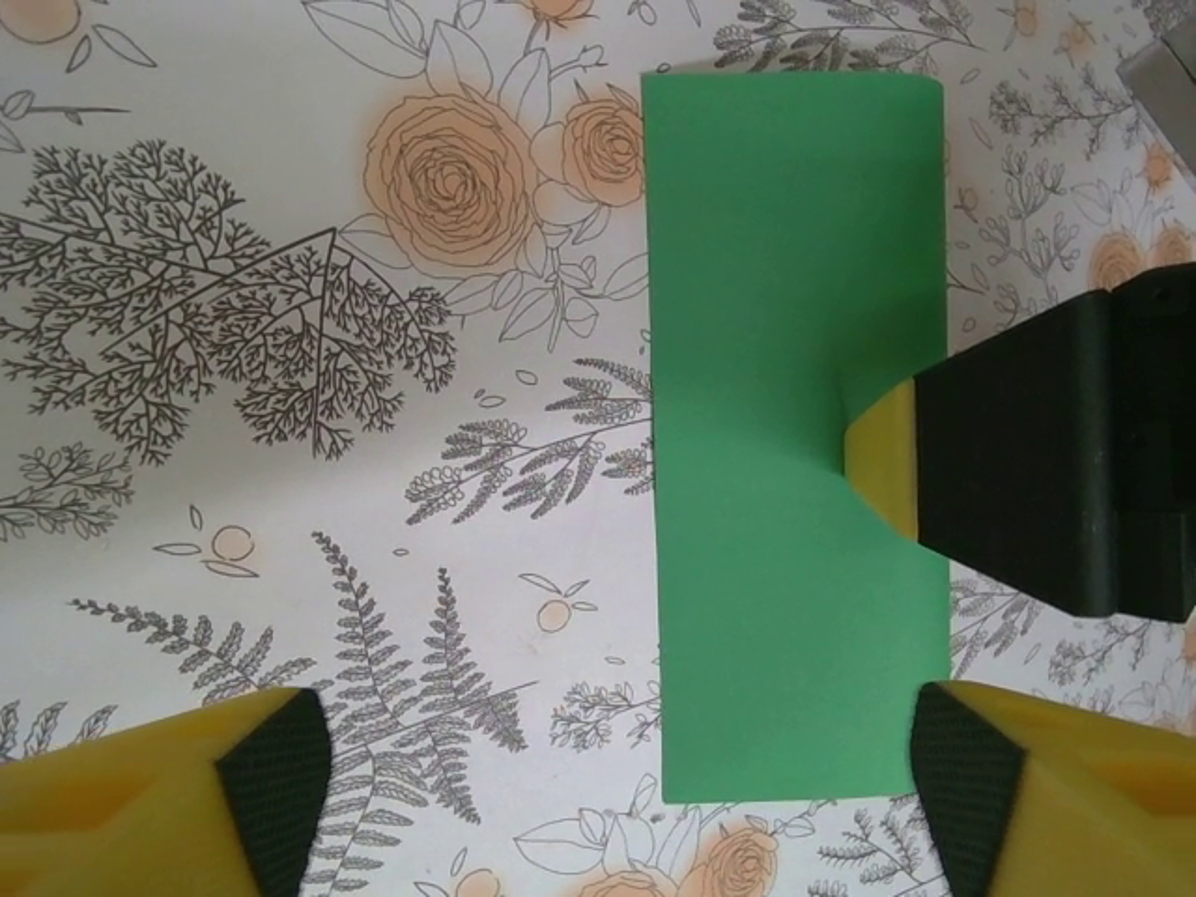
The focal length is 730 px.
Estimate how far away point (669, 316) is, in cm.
18.9
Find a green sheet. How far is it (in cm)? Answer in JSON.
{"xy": [798, 242], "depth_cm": 19.7}
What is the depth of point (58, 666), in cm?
13.4
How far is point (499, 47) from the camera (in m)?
0.167
